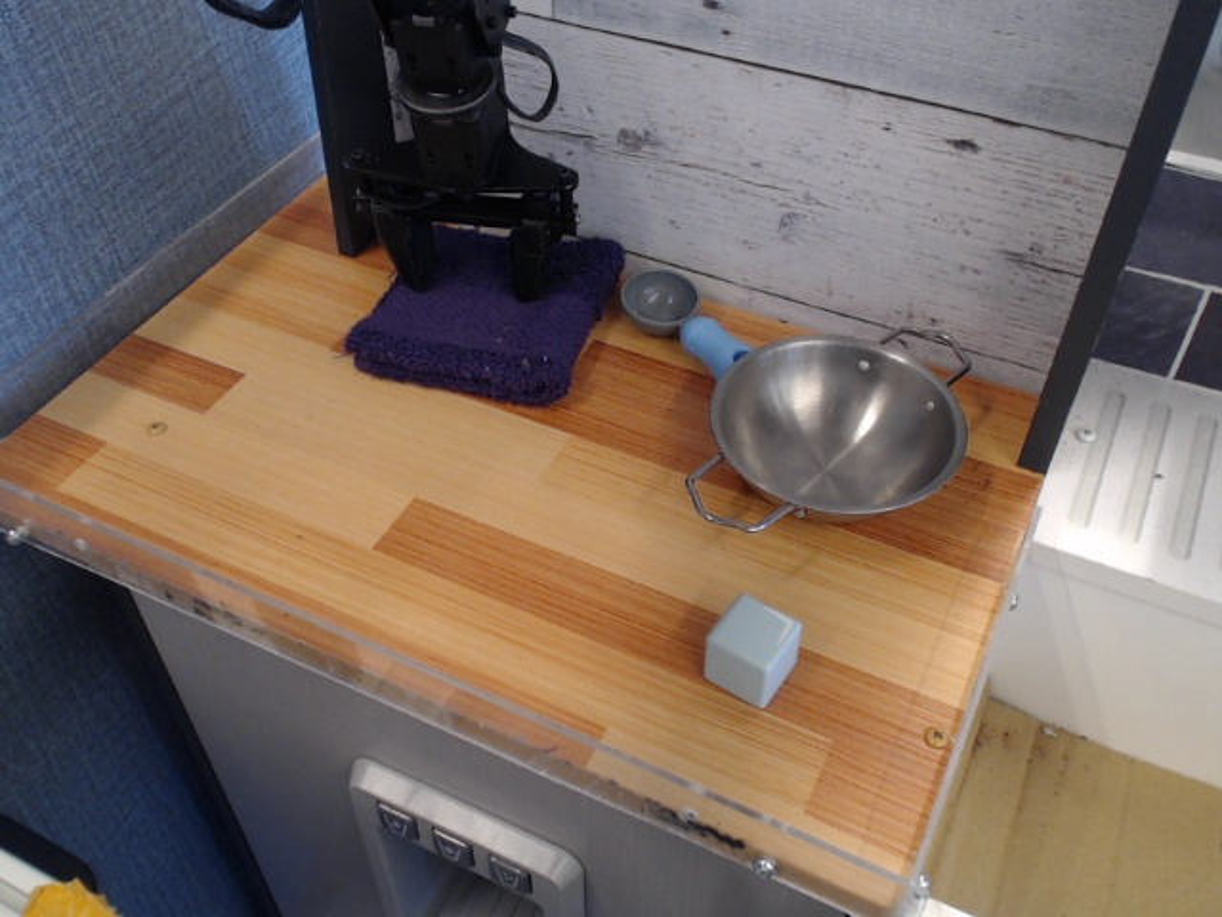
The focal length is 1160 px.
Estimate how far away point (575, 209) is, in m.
0.52
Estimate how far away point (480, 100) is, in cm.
46.4
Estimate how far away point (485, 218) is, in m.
0.52
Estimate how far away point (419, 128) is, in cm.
48.0
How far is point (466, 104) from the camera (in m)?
0.46
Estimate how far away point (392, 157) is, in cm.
51.5
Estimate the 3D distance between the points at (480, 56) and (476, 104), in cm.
1.8
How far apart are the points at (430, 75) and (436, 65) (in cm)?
0.6
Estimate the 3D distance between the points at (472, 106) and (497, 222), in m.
0.07
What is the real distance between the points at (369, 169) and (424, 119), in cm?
5.7
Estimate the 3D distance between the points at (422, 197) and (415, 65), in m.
0.08
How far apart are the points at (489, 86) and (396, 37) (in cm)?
4.2
